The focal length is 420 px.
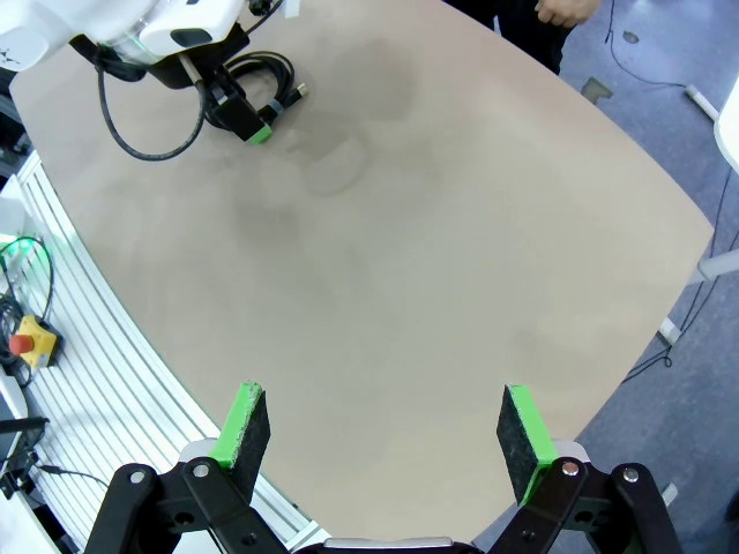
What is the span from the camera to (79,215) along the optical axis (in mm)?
510

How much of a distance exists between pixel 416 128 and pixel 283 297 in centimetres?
24.9

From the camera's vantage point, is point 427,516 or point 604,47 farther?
point 604,47

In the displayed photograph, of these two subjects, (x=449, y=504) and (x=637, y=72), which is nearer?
(x=449, y=504)

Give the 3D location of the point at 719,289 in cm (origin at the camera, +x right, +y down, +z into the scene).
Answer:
(133.0, 0.9, 120.1)

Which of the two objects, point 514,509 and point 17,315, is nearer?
point 17,315

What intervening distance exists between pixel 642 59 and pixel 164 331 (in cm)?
200.0

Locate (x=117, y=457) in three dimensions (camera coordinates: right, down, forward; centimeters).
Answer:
(-45.4, 30.5, 60.7)

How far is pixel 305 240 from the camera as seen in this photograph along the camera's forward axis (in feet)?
1.521

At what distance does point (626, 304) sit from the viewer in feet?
1.361

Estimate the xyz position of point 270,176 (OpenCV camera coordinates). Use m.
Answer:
(-0.121, -0.132, 0.480)

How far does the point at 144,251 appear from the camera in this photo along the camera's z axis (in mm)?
487

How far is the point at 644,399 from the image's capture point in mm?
1197

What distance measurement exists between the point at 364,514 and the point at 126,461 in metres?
0.467

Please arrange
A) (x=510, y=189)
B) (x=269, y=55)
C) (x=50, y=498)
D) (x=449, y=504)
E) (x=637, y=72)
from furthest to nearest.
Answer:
(x=637, y=72) → (x=50, y=498) → (x=269, y=55) → (x=510, y=189) → (x=449, y=504)

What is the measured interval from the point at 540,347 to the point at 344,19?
1.640 ft

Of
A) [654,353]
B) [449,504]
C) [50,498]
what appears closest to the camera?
[449,504]

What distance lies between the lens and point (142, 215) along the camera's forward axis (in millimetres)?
495

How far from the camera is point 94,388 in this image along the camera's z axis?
0.629 m

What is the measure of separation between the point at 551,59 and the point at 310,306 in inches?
32.30

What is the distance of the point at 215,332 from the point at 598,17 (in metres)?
2.002

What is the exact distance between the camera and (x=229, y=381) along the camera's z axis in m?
0.451

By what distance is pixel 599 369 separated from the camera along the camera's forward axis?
409 millimetres
